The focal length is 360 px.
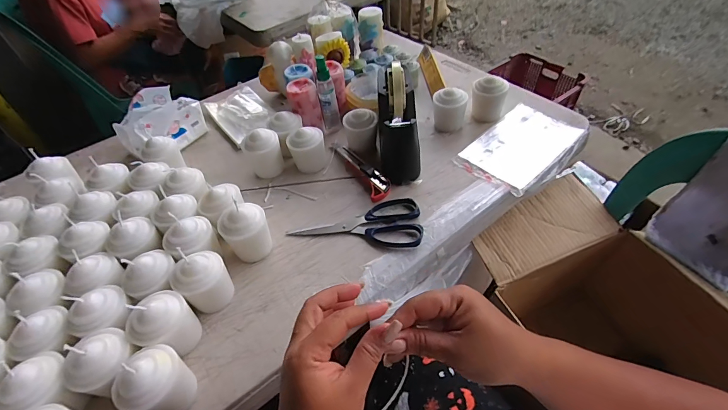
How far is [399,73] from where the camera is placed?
0.511 m

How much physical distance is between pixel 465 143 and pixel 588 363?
15.71 inches

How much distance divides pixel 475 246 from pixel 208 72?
1.275m

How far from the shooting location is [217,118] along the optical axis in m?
0.685

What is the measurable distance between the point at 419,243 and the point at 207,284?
0.846ft

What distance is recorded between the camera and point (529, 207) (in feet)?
2.029

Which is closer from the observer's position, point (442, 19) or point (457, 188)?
point (457, 188)

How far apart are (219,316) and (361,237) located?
0.199 m

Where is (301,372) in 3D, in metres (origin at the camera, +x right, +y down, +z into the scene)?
(-0.043, 0.115, 0.245)

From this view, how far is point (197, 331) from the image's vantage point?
39.9 centimetres

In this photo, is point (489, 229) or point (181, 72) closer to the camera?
point (489, 229)

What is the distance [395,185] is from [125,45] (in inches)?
48.72

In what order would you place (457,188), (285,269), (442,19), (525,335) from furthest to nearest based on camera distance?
(442,19)
(457,188)
(285,269)
(525,335)

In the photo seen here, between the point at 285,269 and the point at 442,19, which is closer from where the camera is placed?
the point at 285,269

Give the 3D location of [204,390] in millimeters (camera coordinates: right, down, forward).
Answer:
(-165, 193, 369)

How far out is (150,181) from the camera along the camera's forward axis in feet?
1.652

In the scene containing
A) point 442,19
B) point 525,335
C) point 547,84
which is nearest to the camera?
point 525,335

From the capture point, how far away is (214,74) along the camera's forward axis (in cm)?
141.7

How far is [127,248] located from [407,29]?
2.393m

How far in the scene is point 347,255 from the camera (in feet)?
1.530

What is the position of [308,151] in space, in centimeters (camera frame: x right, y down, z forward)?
(-8.5, -8.3, 54.5)

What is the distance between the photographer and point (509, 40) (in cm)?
242.9

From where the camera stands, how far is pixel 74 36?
1.122 meters
